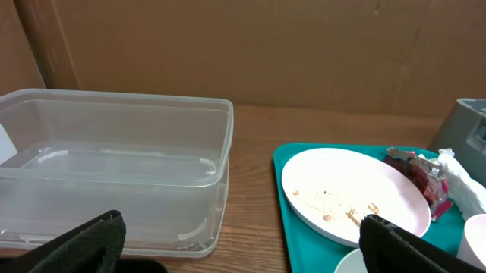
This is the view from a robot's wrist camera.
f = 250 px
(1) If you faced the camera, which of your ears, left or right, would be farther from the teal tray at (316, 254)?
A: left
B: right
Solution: B
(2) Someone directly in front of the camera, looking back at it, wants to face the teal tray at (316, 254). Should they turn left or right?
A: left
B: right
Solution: A
